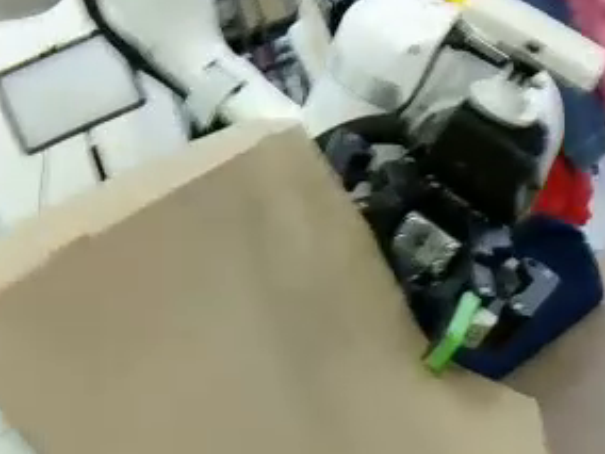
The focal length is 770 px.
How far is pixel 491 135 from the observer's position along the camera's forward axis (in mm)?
397

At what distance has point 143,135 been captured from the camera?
189.6 cm

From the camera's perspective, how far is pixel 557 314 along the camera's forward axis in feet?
1.99

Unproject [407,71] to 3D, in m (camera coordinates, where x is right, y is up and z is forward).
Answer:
(0.062, 0.094, 0.455)

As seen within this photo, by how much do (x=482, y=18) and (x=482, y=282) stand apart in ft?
0.45

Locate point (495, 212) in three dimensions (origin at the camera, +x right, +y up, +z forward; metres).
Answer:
(0.103, 0.009, 0.406)

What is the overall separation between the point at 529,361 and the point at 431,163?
9.80 inches

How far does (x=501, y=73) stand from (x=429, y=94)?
0.05m

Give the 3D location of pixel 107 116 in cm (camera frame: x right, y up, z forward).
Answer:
(-26.7, 15.7, 104.2)

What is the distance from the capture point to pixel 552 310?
60.6 cm

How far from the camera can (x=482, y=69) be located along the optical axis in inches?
16.73

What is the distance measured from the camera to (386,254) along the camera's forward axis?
39.2 cm

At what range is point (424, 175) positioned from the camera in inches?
16.25

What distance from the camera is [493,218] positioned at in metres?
0.41

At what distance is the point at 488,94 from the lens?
1.345 ft
